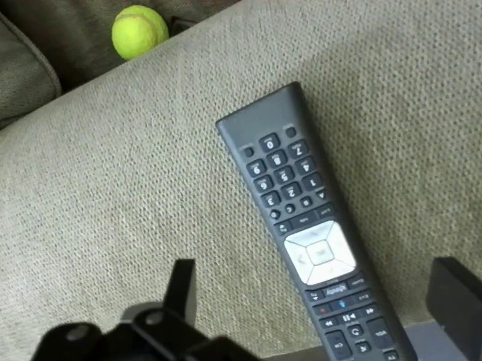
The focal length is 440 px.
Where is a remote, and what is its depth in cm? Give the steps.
Location: (268, 132)
Edge pixels: (281, 254), (354, 223)
Size in the image = sqrt((354 - 281)**2 + (254 - 223)**2) = 79 px
Actual size ~ 4.4 cm
Depth = focal length * actual size / size in the image = 440 * 4.4 / 79 = 24.5 cm
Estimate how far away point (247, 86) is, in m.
0.271
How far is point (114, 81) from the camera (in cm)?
34.7
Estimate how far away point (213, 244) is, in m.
0.280
